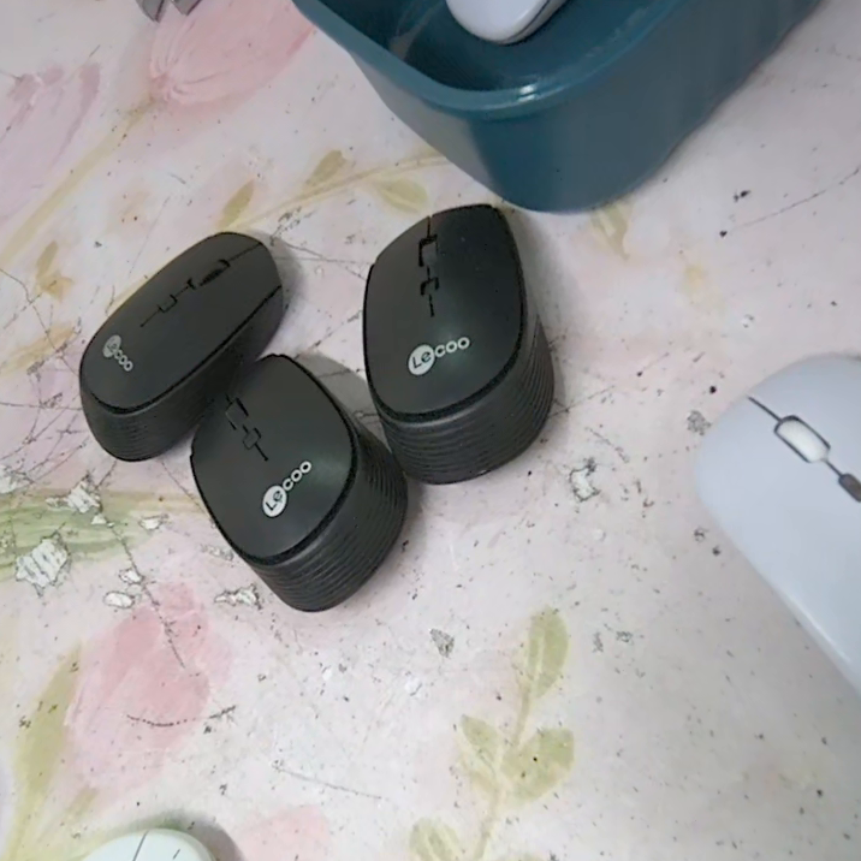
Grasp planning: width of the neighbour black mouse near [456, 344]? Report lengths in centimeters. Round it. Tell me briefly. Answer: The true width of the neighbour black mouse near [456, 344] is 6 cm.
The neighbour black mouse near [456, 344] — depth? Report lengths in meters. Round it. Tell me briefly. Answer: The neighbour black mouse near [456, 344] lies at roughly 0.25 m from the camera.
